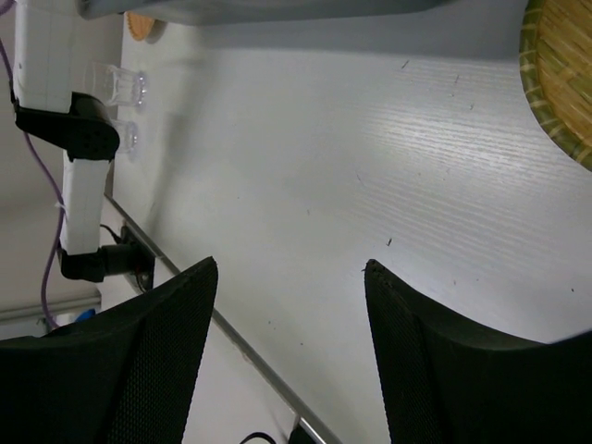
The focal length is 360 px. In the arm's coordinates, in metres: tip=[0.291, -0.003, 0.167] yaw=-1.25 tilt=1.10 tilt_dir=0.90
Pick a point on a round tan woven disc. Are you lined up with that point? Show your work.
Round tan woven disc: at (556, 37)
Going straight down, the gripper lands at: (457, 243)
Gap right in the picture ≈ 0.061 m
Gap up in the picture ≈ 0.117 m
Picture right, in the arm's axes = (cos(yaw), sin(yaw)) = (cos(-1.25), sin(-1.25)) = (0.315, -0.949)
Picture up, in the arm's axes = (-sin(yaw), cos(yaw)) = (0.949, 0.315)
Move = gap right × picture right + gap up × picture up = 0.061 × (0.315, -0.949) + 0.117 × (0.949, 0.315) = (0.130, -0.021) m
Target = tip + move = (0.291, -0.003) + (0.130, -0.021) = (0.421, -0.024) m
Distance to move = √(0.130² + (-0.021)²) = 0.132 m
Lined up (within 0.02 m)? 0.132 ≥ 0.02, so no
